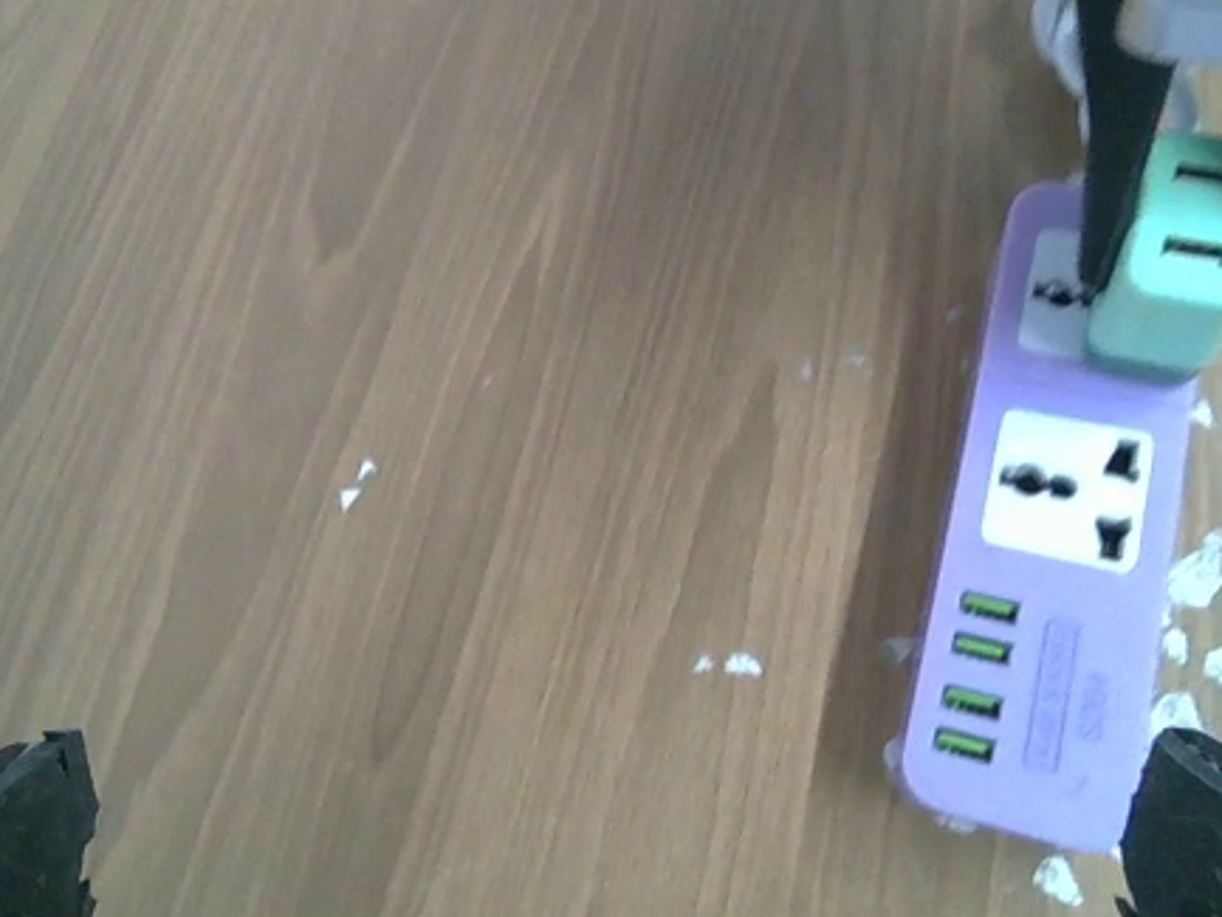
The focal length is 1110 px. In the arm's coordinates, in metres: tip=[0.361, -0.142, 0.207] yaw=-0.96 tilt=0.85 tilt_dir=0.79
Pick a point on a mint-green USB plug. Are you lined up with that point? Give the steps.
Mint-green USB plug: pixel (1183, 286)
Where the gripper would land if it went straight down: (762, 838)
Error right in the image ≈ 0.096 m
Error up in the image ≈ 0.102 m
Image right, in the arm's axes = (cos(yaw), sin(yaw)) = (cos(-0.96), sin(-0.96)) = (0.574, -0.819)
Image up, in the arm's axes = (-sin(yaw), cos(yaw)) = (0.819, 0.574)
Move = error right × image right + error up × image up = 0.096 × (0.574, -0.819) + 0.102 × (0.819, 0.574) = (0.139, -0.020) m
Goal = tip + move = (0.361, -0.142) + (0.139, -0.020) = (0.500, -0.162) m
Distance to move = √(0.139² + (-0.020)²) = 0.140 m
Lined up (within 0.02 m)? 0.140 ≥ 0.02, so no
